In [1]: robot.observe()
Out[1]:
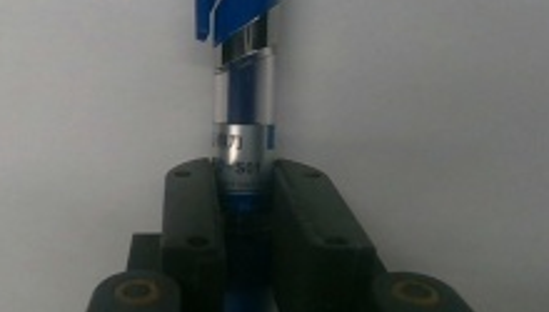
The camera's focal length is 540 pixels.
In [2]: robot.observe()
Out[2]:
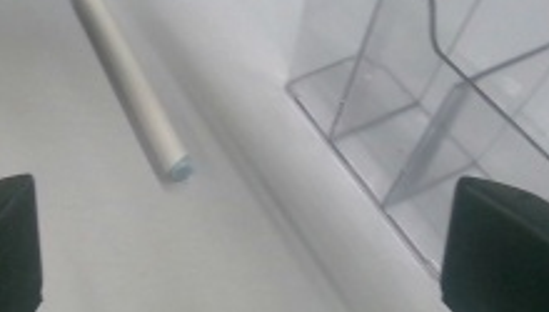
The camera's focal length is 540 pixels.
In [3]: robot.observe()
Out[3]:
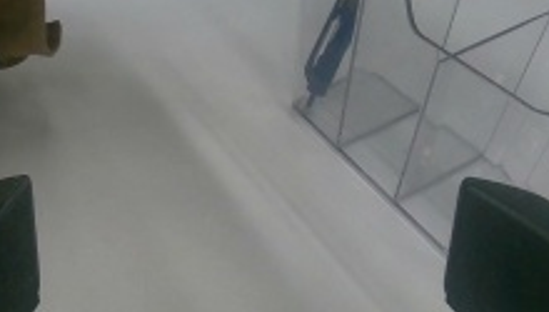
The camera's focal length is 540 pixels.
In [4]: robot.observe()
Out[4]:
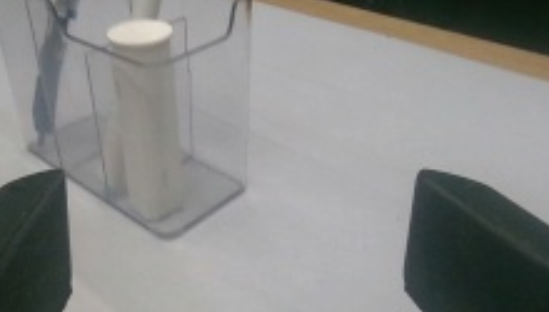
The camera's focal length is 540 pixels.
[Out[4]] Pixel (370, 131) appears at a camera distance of 13.3 inches.
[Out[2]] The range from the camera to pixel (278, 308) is 8.6 inches.
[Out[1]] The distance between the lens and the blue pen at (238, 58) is 3.4 inches.
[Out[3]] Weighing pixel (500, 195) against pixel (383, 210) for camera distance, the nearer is pixel (500, 195).
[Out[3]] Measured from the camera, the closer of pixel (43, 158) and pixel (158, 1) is pixel (43, 158).
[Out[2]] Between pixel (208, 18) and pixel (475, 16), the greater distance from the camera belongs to pixel (208, 18).
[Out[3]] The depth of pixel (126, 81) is 12.6 inches.
